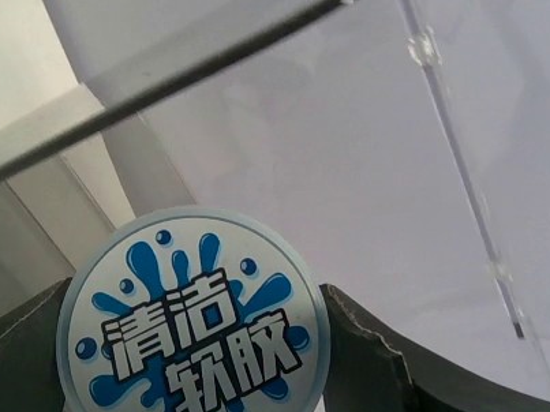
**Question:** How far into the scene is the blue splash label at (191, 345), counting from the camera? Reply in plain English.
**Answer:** 0.132 metres, roughly.

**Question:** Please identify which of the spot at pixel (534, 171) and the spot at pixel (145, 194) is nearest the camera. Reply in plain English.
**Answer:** The spot at pixel (534, 171) is closer to the camera.

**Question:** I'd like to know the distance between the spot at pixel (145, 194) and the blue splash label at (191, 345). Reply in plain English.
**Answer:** It's about 0.474 metres.

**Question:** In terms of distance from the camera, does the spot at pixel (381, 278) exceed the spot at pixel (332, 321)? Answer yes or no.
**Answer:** yes

